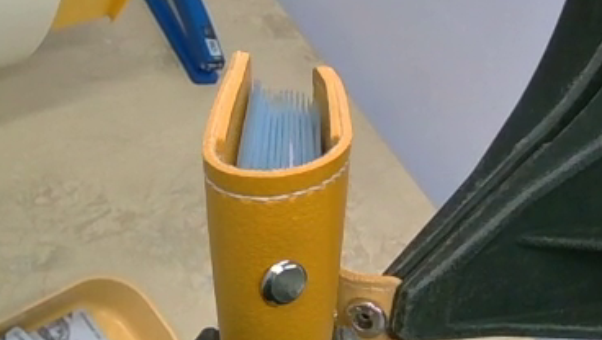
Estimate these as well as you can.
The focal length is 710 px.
farther of the card holder at (278, 210) and the surface at (105, 51): surface at (105, 51)
dist the surface at (105, 51) to the card holder at (278, 210) (centimeters): 66.2
depth to the surface at (555, 314) (centimeters): 17.2
depth margin the surface at (365, 71) over the surface at (61, 306) (centimeters): 40.4
the surface at (216, 229) depth estimate (centimeters): 9.5
the surface at (305, 249) distance to camera (centimeters): 9.4
lens-to-surface at (121, 293) distance (centimeters): 52.1
